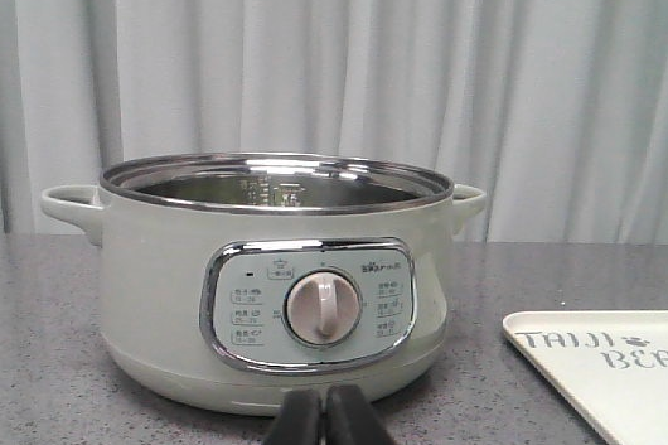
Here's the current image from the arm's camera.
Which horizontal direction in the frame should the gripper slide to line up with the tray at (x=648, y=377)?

right

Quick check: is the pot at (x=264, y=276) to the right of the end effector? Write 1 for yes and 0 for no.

0

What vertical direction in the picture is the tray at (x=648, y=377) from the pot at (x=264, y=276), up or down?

down

